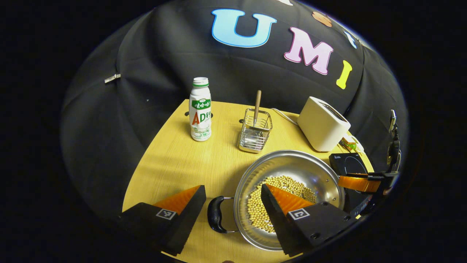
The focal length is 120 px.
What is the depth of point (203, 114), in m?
0.278
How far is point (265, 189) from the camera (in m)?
0.129
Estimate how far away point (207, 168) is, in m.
0.266
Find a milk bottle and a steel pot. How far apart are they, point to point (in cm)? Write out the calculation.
Milk bottle: at (200, 110), depth ≈ 26.7 cm
Steel pot: at (292, 164), depth ≈ 26.4 cm
Difference in the image plane ≈ 27.6 cm
Depth difference = 26.7 − 26.4 = 0.3 cm
Distance = √(difference in the image plane² + depth difference²) = √(27.6² + 0.3²) = 27.6 cm
